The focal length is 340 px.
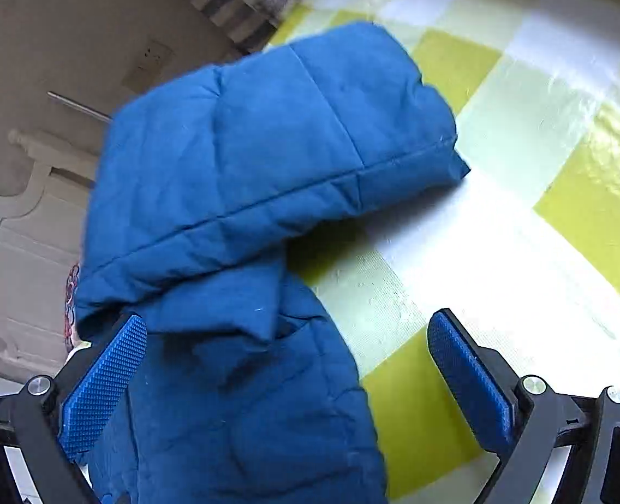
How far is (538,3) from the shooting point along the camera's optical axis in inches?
4.40

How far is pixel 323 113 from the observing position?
0.417ft

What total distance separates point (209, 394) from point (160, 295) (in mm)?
73

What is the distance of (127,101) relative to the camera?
0.886 m

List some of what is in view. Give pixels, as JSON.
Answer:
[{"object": "yellow-checked bedsheet", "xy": [587, 187]}]

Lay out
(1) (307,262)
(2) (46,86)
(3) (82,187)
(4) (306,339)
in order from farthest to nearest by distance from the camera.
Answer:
(3) (82,187) → (2) (46,86) → (1) (307,262) → (4) (306,339)

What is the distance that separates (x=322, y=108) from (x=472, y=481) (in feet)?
0.537

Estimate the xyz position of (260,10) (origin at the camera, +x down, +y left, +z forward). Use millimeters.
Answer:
(-277, 54, 309)

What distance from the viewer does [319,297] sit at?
0.182 meters

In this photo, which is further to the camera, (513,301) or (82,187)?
(82,187)

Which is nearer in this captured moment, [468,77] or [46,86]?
[468,77]

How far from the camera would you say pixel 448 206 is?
14.1 centimetres

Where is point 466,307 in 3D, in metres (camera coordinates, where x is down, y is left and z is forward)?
(0.023, -0.063, 0.124)

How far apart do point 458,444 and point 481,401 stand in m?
0.049

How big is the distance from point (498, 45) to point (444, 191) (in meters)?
0.089

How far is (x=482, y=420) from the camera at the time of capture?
2.94 inches

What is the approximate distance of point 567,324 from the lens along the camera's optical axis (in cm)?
9.2

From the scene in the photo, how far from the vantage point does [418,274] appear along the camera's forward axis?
0.144 m
